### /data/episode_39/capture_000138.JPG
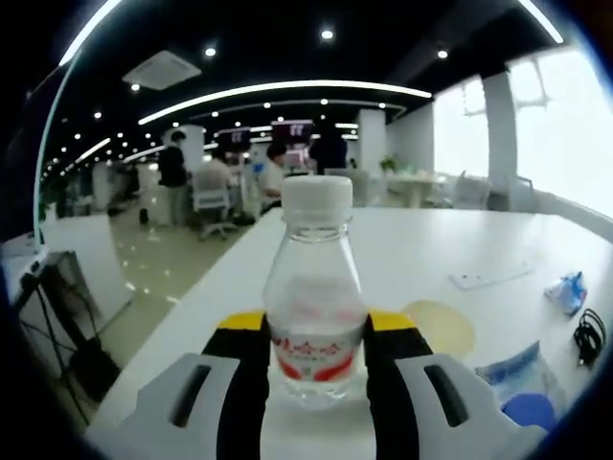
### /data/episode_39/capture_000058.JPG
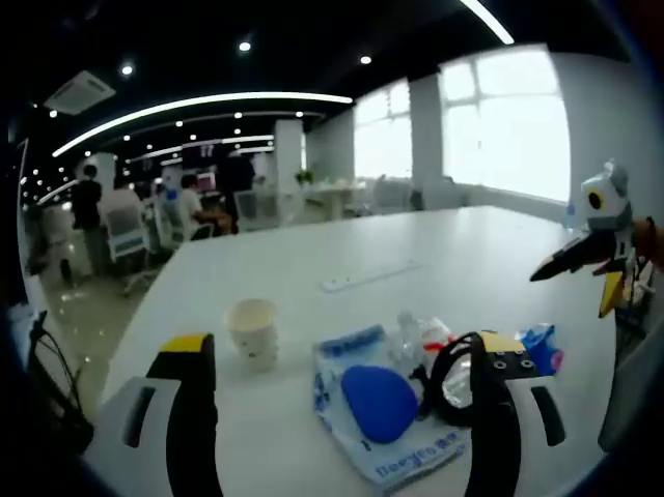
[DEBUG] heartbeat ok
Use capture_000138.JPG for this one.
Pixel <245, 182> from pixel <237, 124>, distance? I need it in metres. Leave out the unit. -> 3.18
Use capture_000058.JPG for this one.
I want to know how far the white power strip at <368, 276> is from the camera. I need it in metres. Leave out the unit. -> 0.50
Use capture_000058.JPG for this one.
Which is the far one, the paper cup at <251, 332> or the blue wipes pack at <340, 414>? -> paper cup
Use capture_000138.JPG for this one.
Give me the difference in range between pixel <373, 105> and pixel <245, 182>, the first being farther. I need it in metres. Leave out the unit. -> 1.68
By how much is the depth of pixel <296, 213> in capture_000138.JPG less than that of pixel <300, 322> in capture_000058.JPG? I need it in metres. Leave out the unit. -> 0.26
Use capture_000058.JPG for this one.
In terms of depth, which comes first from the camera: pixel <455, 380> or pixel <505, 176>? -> pixel <455, 380>
